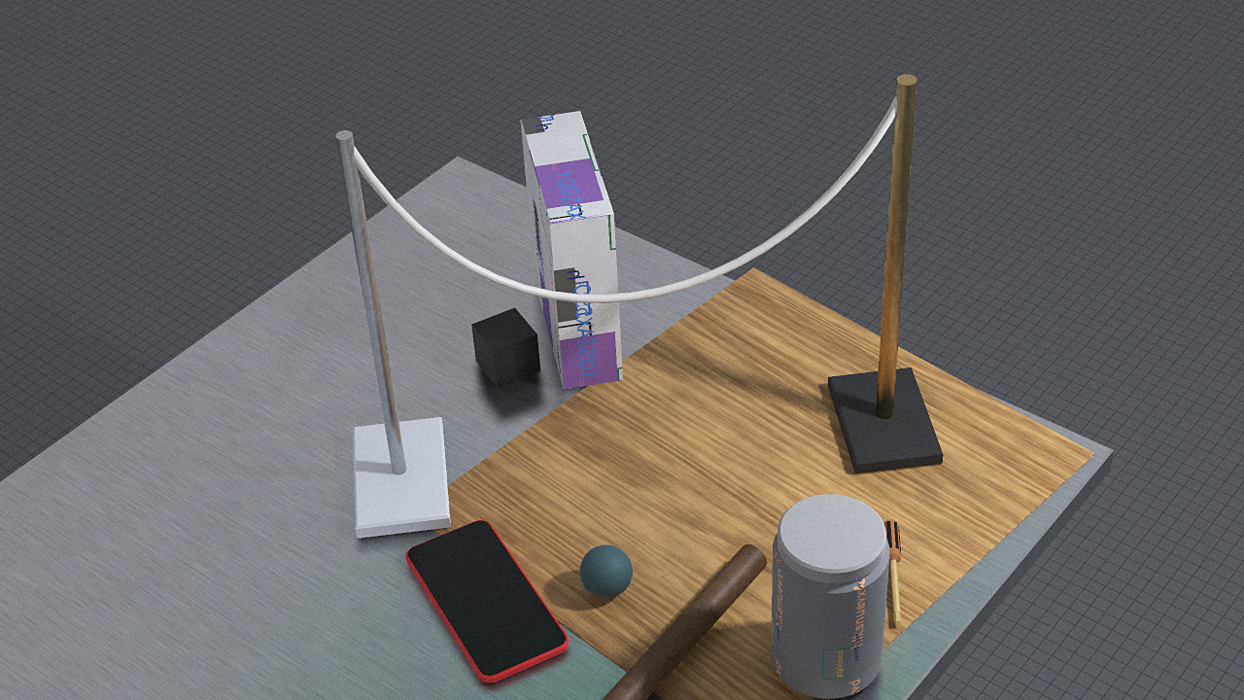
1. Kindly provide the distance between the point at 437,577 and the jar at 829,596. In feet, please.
Around 1.2 ft.
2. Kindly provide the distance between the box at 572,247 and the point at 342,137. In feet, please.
Around 0.9 ft.
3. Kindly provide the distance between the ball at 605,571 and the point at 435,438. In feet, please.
Around 0.8 ft.
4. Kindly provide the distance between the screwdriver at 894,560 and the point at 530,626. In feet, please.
Around 1.0 ft.
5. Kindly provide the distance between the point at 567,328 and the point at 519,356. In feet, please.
Around 0.2 ft.
